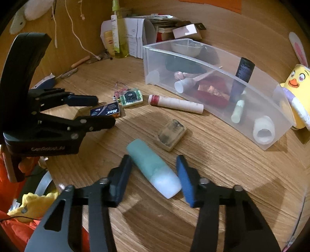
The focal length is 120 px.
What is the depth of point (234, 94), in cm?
12.2
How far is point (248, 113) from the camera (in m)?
0.121
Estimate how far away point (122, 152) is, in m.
0.136
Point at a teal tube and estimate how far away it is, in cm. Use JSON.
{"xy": [153, 168], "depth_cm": 11.0}
